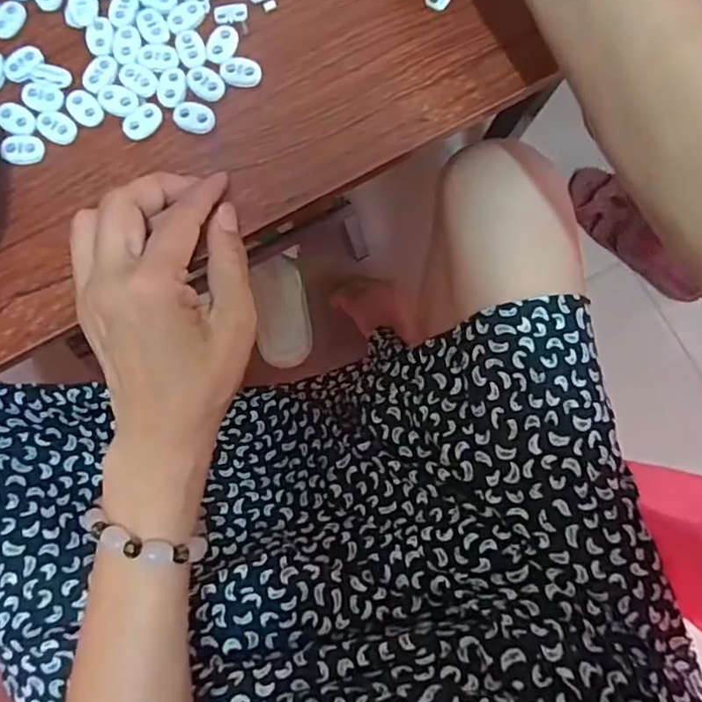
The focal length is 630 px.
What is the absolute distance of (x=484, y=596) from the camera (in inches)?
15.74

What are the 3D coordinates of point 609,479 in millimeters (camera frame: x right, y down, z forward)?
(164, 80, 427)

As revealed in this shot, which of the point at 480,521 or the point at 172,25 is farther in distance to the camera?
the point at 480,521

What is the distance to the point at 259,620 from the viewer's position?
42.7 cm

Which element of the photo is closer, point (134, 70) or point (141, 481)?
point (141, 481)

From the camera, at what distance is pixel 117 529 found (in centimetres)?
29.2

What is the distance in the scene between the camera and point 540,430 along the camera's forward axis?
0.420m

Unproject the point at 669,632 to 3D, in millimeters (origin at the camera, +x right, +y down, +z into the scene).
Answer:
(197, 173, 427)

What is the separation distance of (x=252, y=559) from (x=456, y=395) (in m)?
0.179

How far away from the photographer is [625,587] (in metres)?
0.413

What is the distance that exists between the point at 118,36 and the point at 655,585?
45.8 centimetres

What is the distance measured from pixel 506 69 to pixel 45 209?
26.5 cm

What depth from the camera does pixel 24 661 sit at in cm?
41.0

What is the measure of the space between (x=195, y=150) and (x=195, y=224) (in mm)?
62

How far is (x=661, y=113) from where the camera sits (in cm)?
26.9

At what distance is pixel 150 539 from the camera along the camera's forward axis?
0.291 meters

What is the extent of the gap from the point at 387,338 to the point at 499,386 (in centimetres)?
15.4

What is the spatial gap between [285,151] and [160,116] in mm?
71

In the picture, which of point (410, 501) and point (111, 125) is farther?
point (410, 501)

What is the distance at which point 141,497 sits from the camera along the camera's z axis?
0.292 m

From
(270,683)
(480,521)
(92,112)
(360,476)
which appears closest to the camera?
(92,112)

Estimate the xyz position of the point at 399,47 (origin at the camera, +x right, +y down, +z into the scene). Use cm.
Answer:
(2.7, -17.2, 34.2)

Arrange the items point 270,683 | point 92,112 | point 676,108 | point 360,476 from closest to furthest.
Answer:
point 676,108, point 92,112, point 270,683, point 360,476
